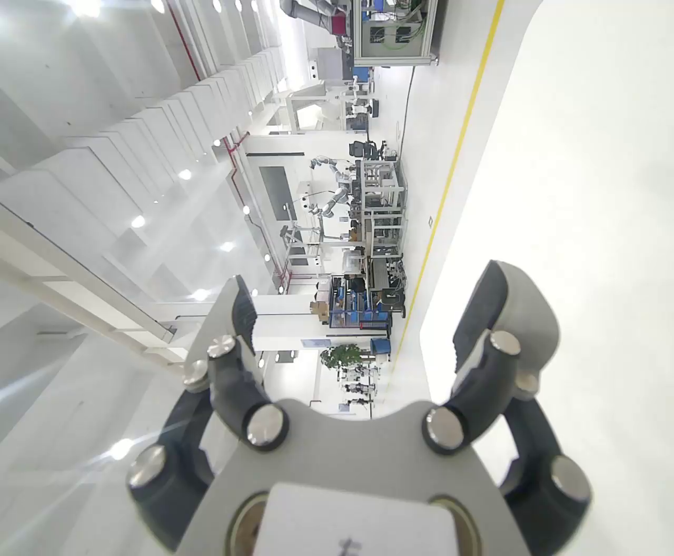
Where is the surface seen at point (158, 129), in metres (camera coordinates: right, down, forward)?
(-2.934, -1.938, 3.473)

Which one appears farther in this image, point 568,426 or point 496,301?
point 568,426

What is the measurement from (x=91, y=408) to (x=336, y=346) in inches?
155.31

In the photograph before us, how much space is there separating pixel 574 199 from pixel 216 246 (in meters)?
6.50

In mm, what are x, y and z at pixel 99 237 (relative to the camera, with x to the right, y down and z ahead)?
(-3175, -285, 2891)

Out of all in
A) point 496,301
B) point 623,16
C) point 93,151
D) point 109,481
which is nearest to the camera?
point 496,301

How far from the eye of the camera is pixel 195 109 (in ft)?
13.23

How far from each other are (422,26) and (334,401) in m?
7.68

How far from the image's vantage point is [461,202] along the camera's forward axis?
2.04 meters

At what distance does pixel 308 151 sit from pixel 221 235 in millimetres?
3183

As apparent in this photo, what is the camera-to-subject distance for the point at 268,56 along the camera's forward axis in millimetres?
5635

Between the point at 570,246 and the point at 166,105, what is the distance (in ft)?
16.69

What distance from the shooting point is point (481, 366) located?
7.1 cm

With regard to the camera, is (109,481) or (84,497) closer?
(84,497)

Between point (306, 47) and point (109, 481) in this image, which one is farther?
point (306, 47)

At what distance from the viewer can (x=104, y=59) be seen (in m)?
3.36

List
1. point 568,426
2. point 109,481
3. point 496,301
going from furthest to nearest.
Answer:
point 109,481, point 568,426, point 496,301

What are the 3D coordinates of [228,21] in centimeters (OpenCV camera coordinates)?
(-271.7, -505.6, 496.4)

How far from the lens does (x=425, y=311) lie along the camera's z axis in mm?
3053

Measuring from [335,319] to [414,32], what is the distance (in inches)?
182.94

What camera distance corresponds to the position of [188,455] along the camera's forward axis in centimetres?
6.5

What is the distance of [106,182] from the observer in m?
2.90

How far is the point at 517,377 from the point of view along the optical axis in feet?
0.25
